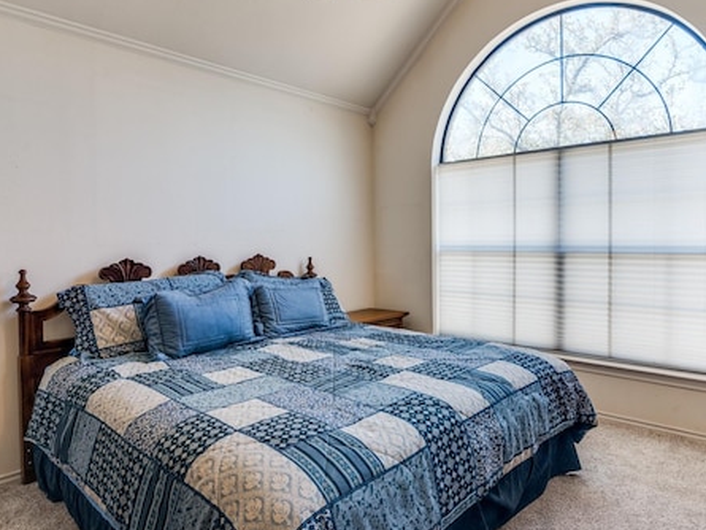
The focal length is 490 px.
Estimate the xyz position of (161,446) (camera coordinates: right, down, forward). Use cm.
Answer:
(-58, 55, 155)

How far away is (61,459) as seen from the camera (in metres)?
2.11

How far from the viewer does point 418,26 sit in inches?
147

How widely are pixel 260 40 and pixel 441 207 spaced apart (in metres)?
1.86

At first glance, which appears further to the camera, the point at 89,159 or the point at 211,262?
the point at 211,262

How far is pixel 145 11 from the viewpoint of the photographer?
2785 millimetres

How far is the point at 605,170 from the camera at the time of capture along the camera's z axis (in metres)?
3.10

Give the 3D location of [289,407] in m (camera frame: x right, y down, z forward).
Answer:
(-0.22, 0.49, 1.73)

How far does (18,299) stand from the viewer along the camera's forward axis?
2537 millimetres

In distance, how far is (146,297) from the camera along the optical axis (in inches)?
108

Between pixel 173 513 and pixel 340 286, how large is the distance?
9.22 ft

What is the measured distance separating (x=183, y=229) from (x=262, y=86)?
48.4 inches

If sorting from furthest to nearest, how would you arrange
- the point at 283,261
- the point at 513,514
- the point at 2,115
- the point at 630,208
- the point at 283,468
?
1. the point at 283,261
2. the point at 630,208
3. the point at 2,115
4. the point at 513,514
5. the point at 283,468

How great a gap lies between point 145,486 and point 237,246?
6.95 ft

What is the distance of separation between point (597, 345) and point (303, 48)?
2.91m

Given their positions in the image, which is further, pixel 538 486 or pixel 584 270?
pixel 584 270

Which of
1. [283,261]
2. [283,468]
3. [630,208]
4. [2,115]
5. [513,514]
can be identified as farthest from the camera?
[283,261]

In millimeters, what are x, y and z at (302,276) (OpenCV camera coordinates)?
(-392, 88, 3865)

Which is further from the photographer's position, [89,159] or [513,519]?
[89,159]

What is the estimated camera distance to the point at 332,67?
12.2 ft

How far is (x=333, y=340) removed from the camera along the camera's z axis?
2.83 metres

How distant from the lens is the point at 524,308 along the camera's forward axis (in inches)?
141

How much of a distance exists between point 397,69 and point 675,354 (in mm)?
2943
